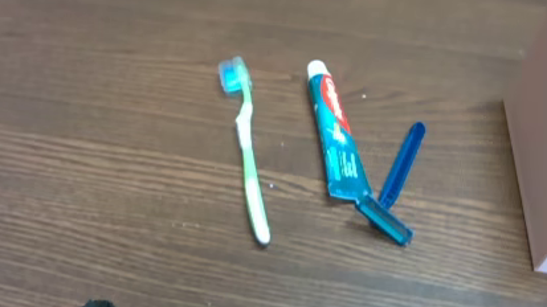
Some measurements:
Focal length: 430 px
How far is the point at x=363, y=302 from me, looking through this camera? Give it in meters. Approximately 0.23 m.
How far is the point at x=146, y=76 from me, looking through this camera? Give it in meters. Approximately 0.39 m.
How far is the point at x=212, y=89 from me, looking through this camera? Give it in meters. Approximately 0.38 m.
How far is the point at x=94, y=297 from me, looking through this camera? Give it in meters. Approximately 0.24 m.
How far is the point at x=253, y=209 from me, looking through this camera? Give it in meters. Approximately 0.28 m.
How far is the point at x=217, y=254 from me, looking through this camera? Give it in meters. Approximately 0.26 m.
